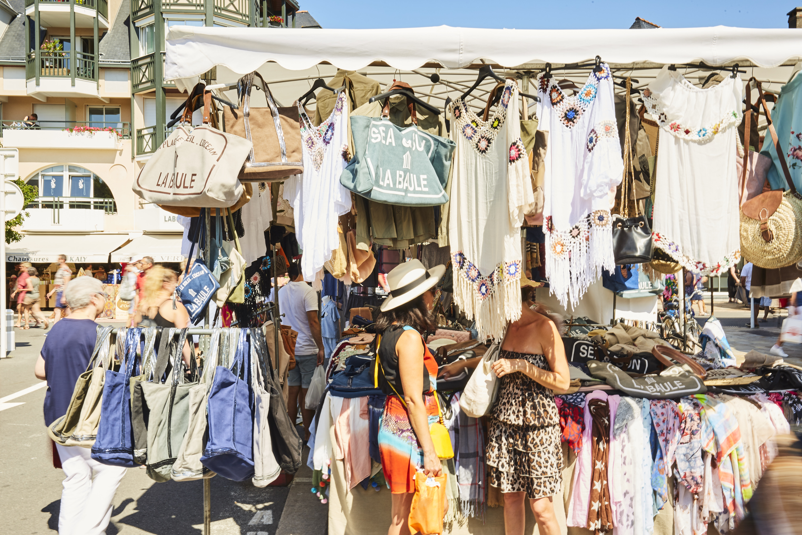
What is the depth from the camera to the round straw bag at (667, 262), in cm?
366.2
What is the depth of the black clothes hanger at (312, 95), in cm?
359.2
